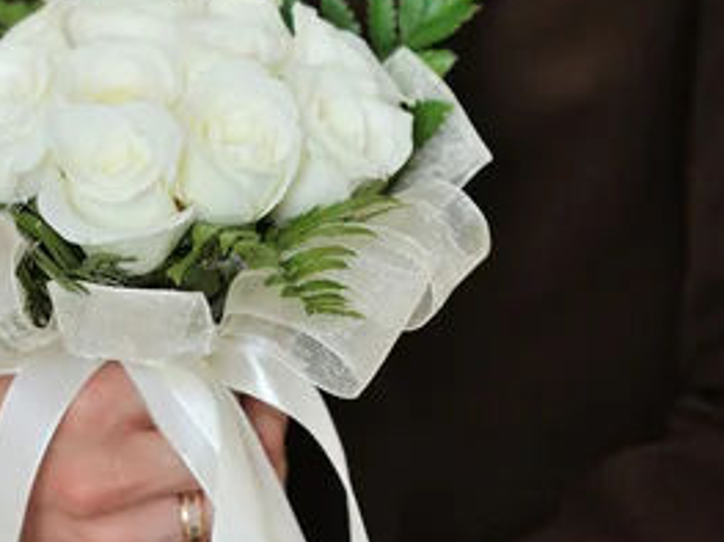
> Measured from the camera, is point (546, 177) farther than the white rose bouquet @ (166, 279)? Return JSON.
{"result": true}
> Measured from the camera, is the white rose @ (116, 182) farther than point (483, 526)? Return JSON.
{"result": false}
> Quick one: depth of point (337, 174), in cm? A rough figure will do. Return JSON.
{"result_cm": 93}
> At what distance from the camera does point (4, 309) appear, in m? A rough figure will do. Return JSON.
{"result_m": 0.97}
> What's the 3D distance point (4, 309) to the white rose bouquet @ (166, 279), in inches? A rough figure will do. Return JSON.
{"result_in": 2}
